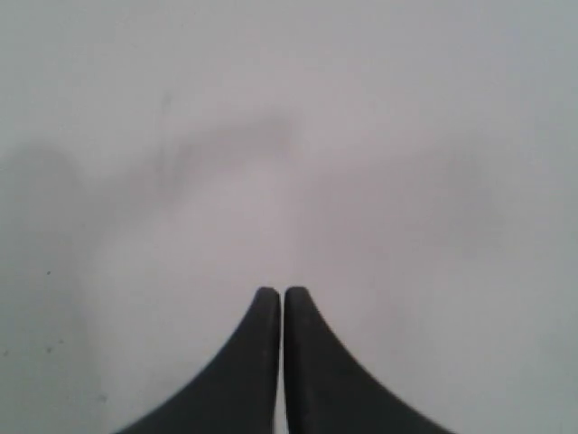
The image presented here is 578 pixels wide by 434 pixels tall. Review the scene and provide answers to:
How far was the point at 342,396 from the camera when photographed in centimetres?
6.9

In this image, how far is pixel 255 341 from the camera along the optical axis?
87 mm

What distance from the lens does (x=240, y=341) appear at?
87 mm

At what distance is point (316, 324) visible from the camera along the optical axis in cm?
9.5

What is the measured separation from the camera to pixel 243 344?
8.5 cm

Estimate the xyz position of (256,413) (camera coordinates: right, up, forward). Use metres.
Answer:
(-0.004, -0.030, 0.063)

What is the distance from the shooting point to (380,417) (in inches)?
2.46

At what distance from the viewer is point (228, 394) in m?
0.069

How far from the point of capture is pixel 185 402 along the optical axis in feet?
0.218

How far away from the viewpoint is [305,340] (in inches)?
3.45
